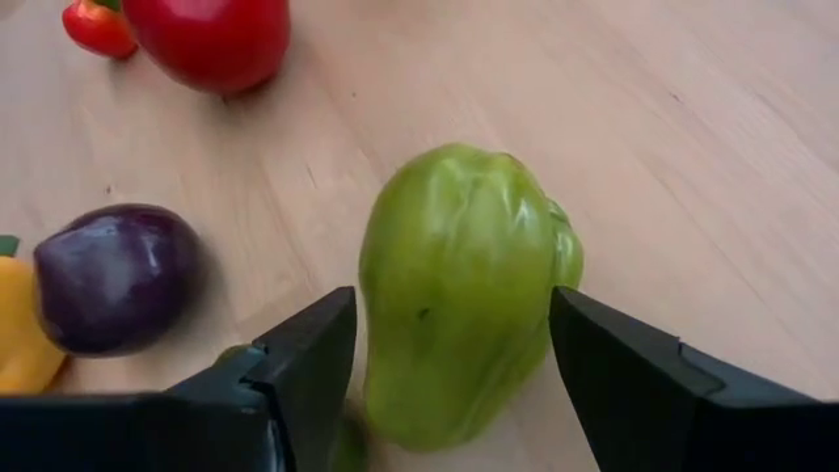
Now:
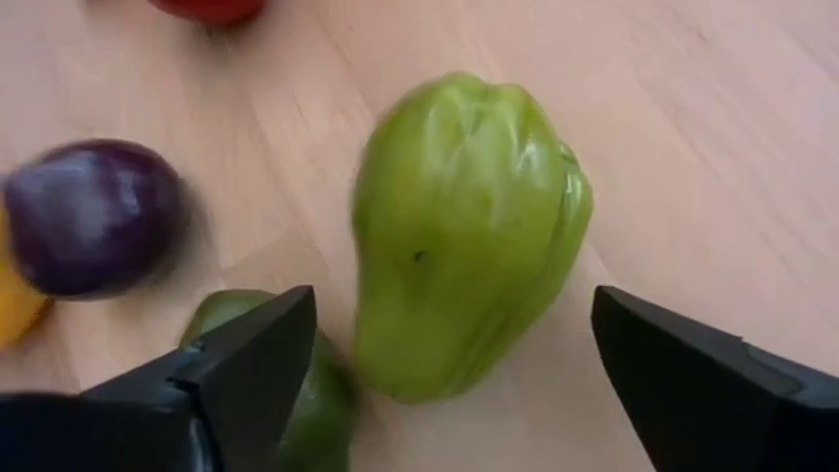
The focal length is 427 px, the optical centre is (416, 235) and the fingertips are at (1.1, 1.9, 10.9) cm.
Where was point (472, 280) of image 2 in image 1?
[474, 334]
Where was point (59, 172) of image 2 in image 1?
[87, 237]
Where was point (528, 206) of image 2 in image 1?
[522, 266]
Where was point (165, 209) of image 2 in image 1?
[184, 268]
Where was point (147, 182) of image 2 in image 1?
[168, 244]
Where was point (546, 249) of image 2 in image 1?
[540, 304]
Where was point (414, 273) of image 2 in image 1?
[419, 329]
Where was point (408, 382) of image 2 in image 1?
[418, 432]
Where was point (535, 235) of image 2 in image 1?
[530, 292]
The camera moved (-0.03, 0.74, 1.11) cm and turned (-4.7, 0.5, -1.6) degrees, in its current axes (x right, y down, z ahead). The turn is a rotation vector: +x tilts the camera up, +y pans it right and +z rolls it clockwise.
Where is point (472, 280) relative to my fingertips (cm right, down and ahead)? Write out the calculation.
Match in image 1: (474, 334)
Lens distortion: small
Without the rotation = (474, 334) rotated by (4.7, -0.5, 1.6) degrees = (467, 299)
Parallax in y = 299 − 280 = 19 px
Pixels from centre = 299 − 235 = 64 px
Depth = (focal length × move down − pixels from centre × move ahead) / parallax = (427 × 0.74 − 64 × 1.11) / 19 = (315.98 − 71.04) / 19 = 244.94 / 19 = 12.9 cm
Right of the camera = (x − centre x) × depth / focal length = (472 − 416) × 12.9 / 427 = 1.7 cm
Down from the camera = (y − centre y) × depth / focal length = (280 − 235) × 12.9 / 427 = 1.4 cm
From the fingertips = (right, down, depth) − fingertips = (1.7, 1.4, 12.9) − (1.1, 1.9, 10.9) = (0.6, -0.5, 2.0) cm
Is that point where the fingertips would close? no
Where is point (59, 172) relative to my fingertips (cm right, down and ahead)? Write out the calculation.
Match in image 1: (87, 237)
Lens distortion: small
Without the rotation = (87, 237) rotated by (4.7, -0.5, 1.6) degrees = (80, 192)
Parallax in x = 80 − 59 = 21 px
Pixels from centre = 80 − 416 = -336 px
Depth = (focal length × move right − pixels from centre × move ahead) / parallax = (427 × (-0.03) − (-336) × 1.11) / 21 = (-12.81 − (-372.96)) / 21 = 360.15 / 21 = 17.1 cm
Right of the camera ≈ -14.5 cm
Down from the camera ≈ -2.6 cm
From the fingertips = (right, down, depth) − fingertips = (-14.5, -2.6, 17.1) − (1.1, 1.9, 10.9) = (-15.6, -4.5, 6.2) cm
Is that point where the fingertips would close? no
